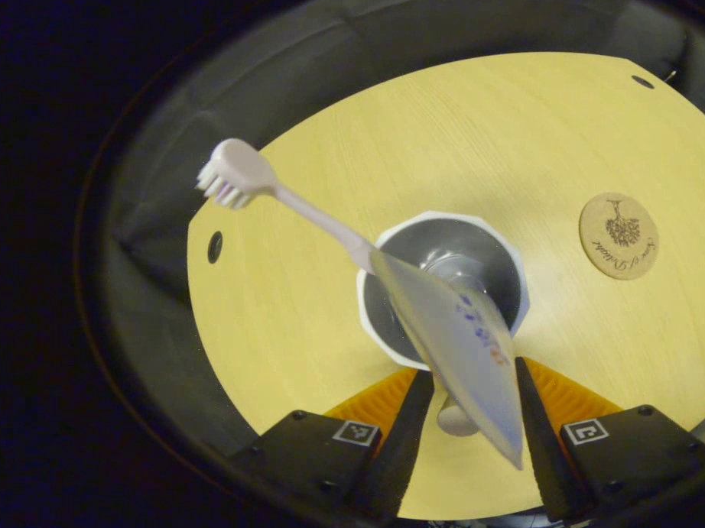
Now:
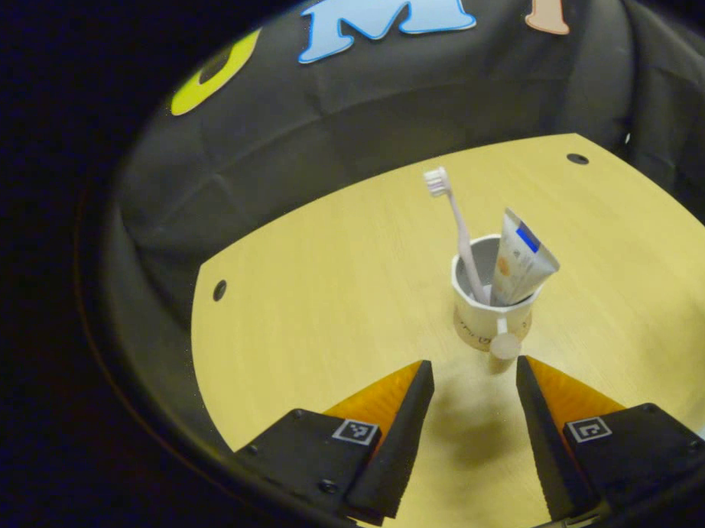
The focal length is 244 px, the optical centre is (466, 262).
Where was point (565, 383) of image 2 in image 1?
on the gripper
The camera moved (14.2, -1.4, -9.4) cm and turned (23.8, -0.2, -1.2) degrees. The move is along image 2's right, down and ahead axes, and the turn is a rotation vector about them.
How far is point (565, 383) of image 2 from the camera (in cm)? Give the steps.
In image 1: it moves with the camera, so can't triangulate
Depth by eye ≈ 10.6 cm
